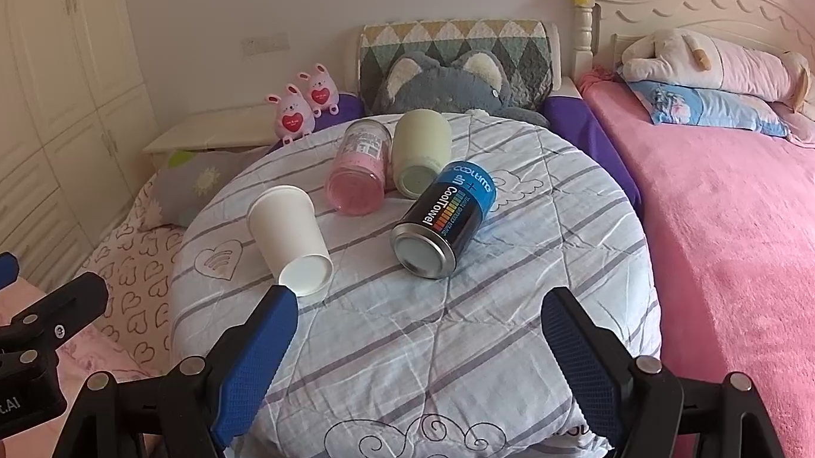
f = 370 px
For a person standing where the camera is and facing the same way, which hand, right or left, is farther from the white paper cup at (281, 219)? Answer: Right.
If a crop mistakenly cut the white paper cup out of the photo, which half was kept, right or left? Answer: Right.
